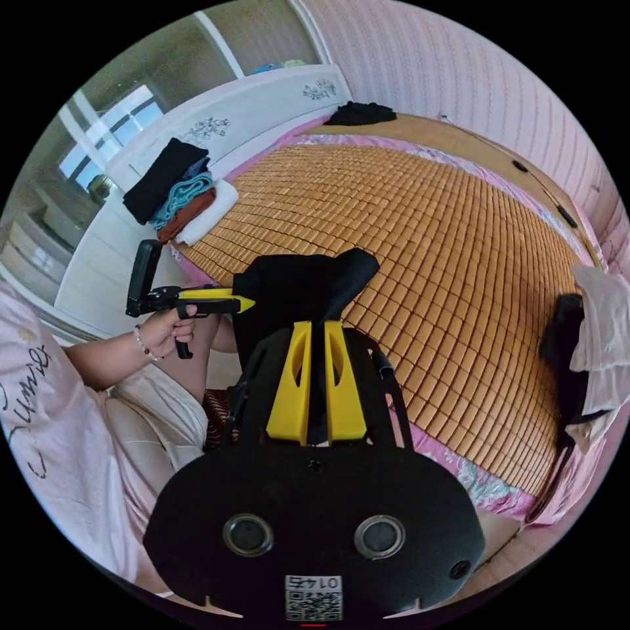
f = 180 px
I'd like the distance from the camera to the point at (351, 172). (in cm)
~62.0 centimeters
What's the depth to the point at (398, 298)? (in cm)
~38.9 centimeters
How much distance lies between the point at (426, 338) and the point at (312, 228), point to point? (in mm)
~439 millimeters
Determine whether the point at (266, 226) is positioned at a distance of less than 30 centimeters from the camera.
Nope
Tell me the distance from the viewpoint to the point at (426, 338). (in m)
~0.346 meters
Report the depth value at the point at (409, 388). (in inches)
~12.6 inches
